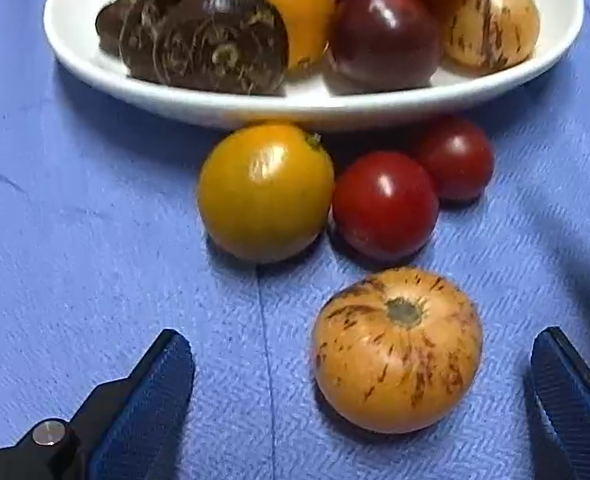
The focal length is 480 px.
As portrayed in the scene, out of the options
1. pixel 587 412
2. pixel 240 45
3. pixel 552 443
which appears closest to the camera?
pixel 587 412

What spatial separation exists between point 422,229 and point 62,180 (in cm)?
12.9

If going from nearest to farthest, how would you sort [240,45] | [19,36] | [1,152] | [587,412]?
[587,412]
[240,45]
[1,152]
[19,36]

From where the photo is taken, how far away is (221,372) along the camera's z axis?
12.4cm

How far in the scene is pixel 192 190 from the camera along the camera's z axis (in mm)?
158

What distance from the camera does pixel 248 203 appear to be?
118mm

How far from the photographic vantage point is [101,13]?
17.5 cm

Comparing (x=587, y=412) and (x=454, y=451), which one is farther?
(x=454, y=451)

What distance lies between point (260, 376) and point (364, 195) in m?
0.055

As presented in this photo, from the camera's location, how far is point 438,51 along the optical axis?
14.8 centimetres

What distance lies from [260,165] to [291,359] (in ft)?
0.168

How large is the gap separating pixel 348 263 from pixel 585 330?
2.96 inches

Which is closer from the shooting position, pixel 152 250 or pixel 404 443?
pixel 404 443

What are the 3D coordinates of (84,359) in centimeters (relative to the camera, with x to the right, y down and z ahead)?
(-6.2, 3.5, 12.7)

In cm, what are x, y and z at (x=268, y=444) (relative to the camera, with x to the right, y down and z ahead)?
(-0.8, 5.1, 11.3)

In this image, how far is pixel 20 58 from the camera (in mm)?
212

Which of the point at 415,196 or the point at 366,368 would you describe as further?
the point at 415,196

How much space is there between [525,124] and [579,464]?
5.32 inches

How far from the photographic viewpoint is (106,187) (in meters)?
0.160

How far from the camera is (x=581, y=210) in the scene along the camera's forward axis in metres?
0.145

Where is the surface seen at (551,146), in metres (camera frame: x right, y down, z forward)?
(0.098, -0.035, 0.162)

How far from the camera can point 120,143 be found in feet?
0.563

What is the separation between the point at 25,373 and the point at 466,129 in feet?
0.506
